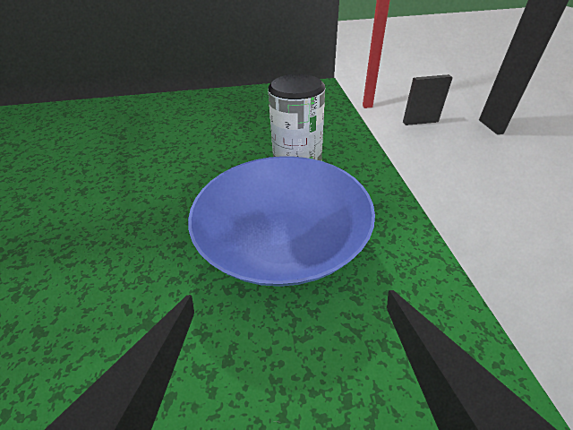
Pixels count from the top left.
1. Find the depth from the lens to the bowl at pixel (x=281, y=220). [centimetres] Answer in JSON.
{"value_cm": 36.3}
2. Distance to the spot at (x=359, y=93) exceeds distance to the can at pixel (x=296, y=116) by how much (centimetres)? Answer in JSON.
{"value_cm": 210.2}
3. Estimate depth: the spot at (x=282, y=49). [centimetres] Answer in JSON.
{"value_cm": 68.7}
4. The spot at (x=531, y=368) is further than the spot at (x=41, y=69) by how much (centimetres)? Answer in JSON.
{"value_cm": 28.7}
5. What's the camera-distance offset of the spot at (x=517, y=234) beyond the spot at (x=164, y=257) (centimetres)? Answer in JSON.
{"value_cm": 99.7}
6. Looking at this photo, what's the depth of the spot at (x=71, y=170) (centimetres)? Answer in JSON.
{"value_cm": 46.2}
